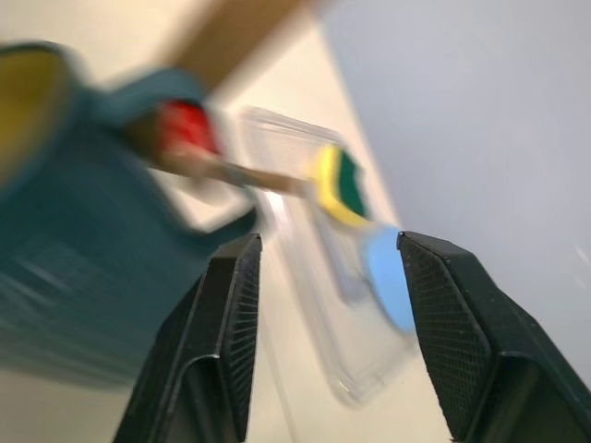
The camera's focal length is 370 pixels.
camera range to the point at (472,268) (meters): 0.072
direct distance the point at (223,321)–the point at (428,264) (meters): 0.045
the point at (428,264) distance from viewpoint (meters): 0.079
